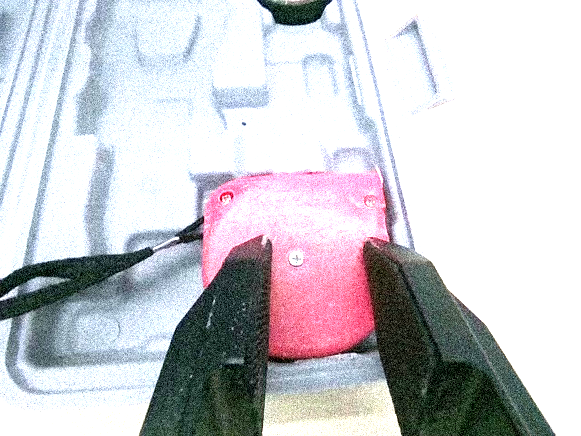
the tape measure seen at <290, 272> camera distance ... 10.0 cm
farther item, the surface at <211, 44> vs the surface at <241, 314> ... the surface at <211, 44>
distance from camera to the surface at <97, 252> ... 10.9 cm
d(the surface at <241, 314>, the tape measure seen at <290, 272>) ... 3.6 cm
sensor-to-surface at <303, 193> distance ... 10.9 cm
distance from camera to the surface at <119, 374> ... 9.0 cm
